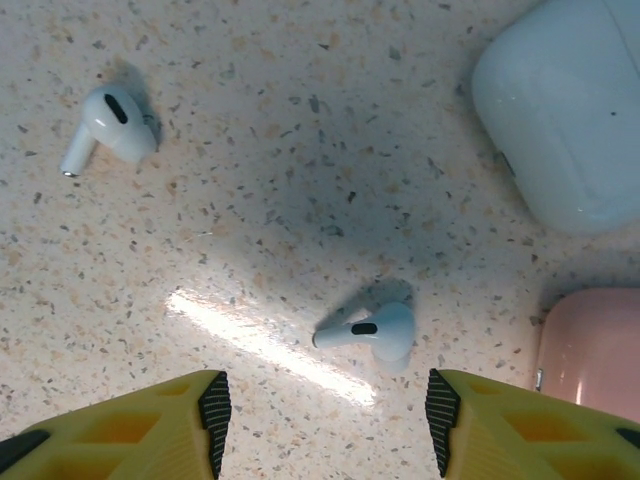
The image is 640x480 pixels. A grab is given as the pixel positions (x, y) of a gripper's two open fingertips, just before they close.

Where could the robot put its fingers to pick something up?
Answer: [[66, 125], [190, 126]]

